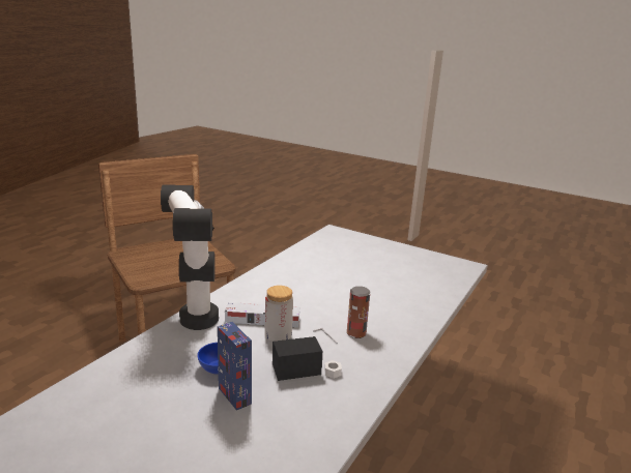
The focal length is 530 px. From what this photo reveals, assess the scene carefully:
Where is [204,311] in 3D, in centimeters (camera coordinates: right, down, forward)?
(-29.6, 19.9, 142.0)

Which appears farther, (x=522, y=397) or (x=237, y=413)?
(x=522, y=397)

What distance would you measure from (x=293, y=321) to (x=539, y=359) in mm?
1588

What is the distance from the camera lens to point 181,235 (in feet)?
4.117

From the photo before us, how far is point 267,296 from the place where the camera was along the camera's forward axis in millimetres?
1341

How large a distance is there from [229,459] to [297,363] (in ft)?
0.925

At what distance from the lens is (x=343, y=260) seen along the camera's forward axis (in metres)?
1.869

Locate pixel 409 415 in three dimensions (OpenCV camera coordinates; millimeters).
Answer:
(374, 712, 2112)

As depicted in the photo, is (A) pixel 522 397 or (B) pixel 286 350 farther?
(A) pixel 522 397

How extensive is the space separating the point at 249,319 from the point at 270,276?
29.5 cm

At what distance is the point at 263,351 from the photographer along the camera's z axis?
1.339 m

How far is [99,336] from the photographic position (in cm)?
250.8

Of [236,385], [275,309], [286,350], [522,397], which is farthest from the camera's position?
[522,397]

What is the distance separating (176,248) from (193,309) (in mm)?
1008

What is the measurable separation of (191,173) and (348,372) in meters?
1.415

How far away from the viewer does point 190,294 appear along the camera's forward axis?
1398 mm

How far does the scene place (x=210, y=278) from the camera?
137.4 cm

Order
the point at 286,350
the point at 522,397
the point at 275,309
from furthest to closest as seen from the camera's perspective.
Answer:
the point at 522,397, the point at 275,309, the point at 286,350

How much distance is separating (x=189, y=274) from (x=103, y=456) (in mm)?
484

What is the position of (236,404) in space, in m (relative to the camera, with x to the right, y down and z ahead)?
(-0.167, 0.356, 1.128)

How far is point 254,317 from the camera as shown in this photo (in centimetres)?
144.2

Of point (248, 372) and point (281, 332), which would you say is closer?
point (248, 372)

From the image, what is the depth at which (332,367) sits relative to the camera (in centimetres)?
128.2
